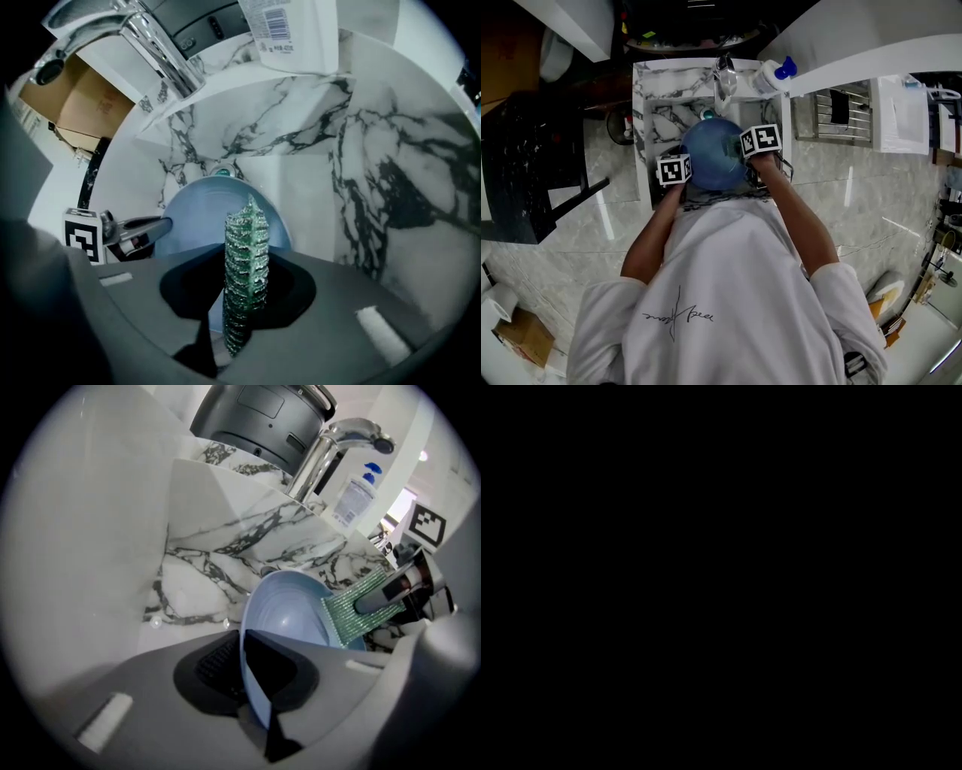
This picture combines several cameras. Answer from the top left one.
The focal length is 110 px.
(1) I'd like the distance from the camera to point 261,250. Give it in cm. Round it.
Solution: 7 cm from the camera.
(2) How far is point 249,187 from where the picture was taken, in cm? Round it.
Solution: It's about 16 cm away.
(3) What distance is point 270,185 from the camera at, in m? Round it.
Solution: I'd say 0.18 m.
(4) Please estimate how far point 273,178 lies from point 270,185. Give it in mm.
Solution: That's roughly 13 mm.
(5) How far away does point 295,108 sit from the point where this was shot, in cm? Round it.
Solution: That's 10 cm.
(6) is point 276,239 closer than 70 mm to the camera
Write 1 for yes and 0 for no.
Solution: 0
